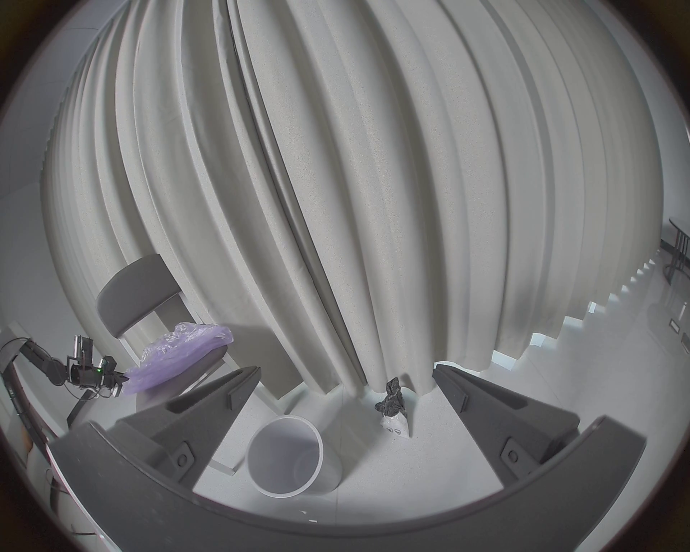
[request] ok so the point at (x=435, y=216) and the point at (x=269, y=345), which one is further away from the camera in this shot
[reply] The point at (x=269, y=345).
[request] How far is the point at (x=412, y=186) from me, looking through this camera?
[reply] 0.324 metres.
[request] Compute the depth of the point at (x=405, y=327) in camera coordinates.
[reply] 0.477 metres.
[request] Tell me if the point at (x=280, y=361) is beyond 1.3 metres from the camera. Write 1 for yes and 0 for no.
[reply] 0
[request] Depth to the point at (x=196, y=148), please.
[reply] 0.317 metres.
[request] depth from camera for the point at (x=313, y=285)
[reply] 0.450 metres.
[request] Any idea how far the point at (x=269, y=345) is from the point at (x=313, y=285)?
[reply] 0.389 metres.
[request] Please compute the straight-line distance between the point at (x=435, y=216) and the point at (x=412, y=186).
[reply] 0.141 metres.
